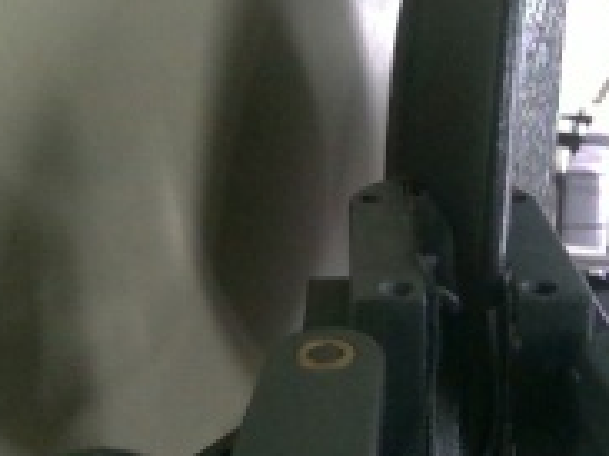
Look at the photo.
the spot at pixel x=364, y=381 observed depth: 0.070 m
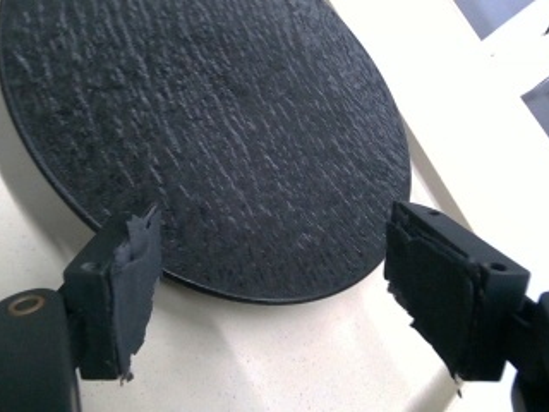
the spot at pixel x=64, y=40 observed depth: 0.144 m
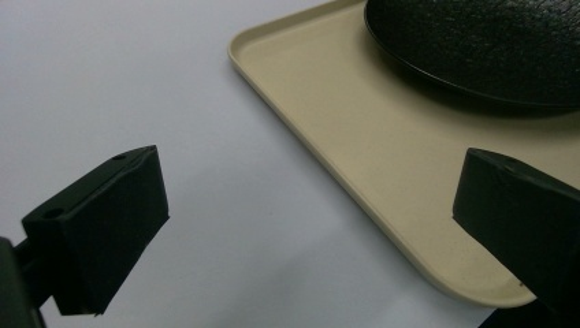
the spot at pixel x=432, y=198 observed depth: 0.171 m
